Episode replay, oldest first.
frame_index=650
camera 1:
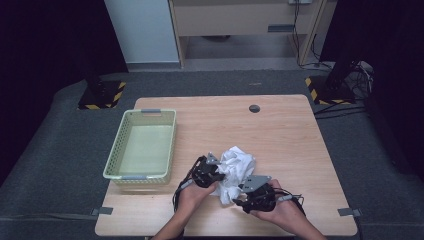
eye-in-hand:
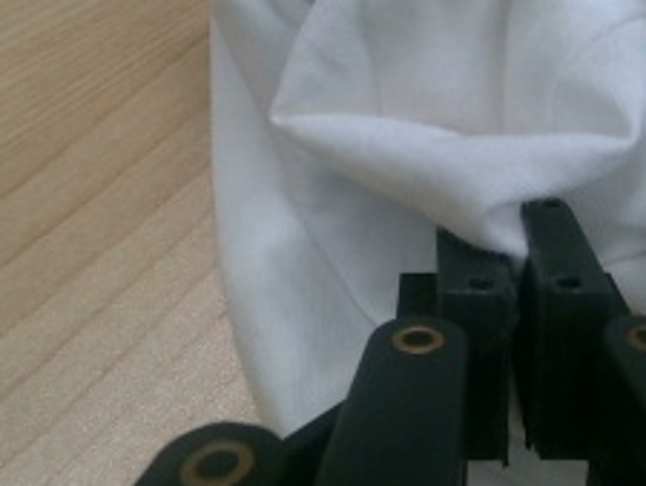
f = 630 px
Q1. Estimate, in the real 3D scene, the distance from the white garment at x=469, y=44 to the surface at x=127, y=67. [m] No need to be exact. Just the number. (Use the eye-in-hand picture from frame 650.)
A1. 0.08

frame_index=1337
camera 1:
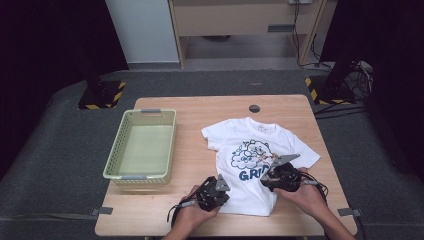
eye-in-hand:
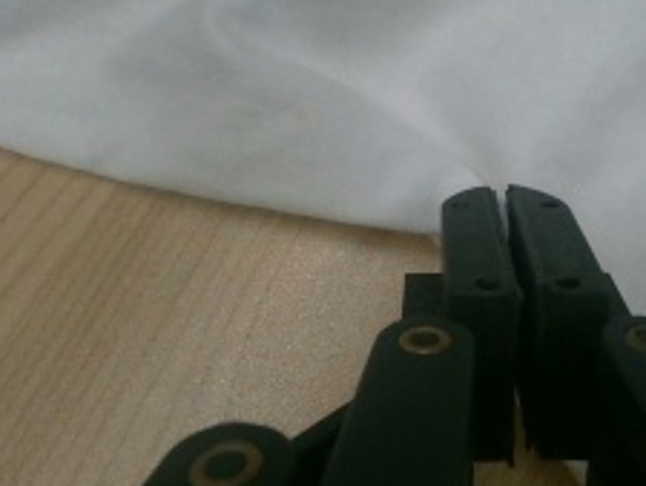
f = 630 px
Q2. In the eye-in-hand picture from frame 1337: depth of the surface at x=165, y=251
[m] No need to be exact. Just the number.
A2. 0.12

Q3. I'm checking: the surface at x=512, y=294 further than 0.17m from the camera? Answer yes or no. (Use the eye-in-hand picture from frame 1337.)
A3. No.

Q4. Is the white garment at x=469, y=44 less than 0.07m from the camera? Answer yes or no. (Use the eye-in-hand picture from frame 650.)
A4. No.

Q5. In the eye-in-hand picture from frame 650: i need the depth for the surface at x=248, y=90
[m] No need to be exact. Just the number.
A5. 0.12

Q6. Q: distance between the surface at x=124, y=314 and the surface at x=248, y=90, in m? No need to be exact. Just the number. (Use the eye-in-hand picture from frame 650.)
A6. 0.05

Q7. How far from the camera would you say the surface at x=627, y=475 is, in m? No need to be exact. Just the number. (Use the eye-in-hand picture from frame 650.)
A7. 0.06

